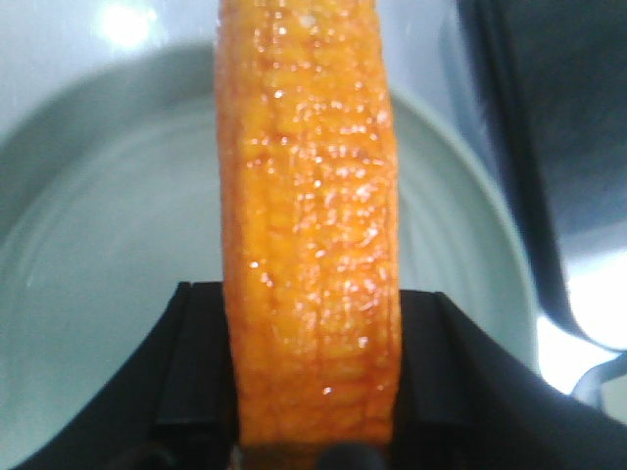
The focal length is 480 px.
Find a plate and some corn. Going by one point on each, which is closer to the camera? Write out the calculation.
Plate: at (88, 245), depth: about 16.6 cm
Corn: at (308, 235), depth: about 8.1 cm
Compare the depths: 8.1 < 16.6
Closer to the camera: corn
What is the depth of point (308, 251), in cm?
8.1
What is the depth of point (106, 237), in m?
0.167
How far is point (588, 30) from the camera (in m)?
0.153
